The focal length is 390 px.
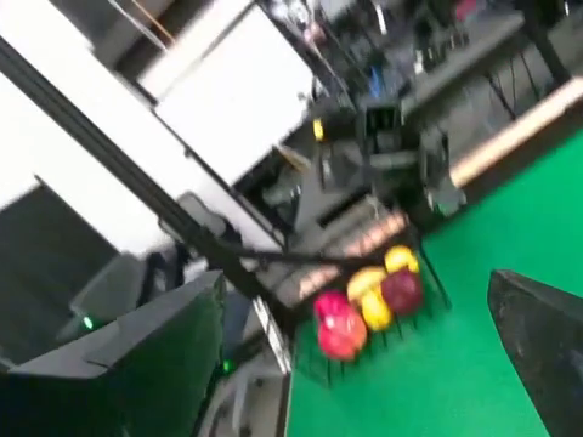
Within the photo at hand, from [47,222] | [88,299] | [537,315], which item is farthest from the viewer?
[47,222]

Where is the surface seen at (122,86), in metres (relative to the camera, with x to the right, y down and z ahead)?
(-1.422, -1.115, 3.468)

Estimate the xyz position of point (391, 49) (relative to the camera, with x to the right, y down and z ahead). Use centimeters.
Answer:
(34.8, -58.6, 133.4)

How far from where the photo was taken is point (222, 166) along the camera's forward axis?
11.754 feet

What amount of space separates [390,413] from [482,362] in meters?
0.137

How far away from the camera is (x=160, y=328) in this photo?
0.074 m

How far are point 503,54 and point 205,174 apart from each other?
117.65 inches

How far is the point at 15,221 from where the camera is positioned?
2495 mm

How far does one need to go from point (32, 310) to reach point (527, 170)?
2.514 metres

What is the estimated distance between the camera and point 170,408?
78mm

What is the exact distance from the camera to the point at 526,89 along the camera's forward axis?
2.550 metres

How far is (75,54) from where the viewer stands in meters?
3.419

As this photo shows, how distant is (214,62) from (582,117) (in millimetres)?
3123

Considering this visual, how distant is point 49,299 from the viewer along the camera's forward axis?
7.744 feet

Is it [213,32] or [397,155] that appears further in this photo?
[213,32]

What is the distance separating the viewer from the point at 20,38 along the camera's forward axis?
336.2 centimetres

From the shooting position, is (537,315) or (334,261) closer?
(537,315)
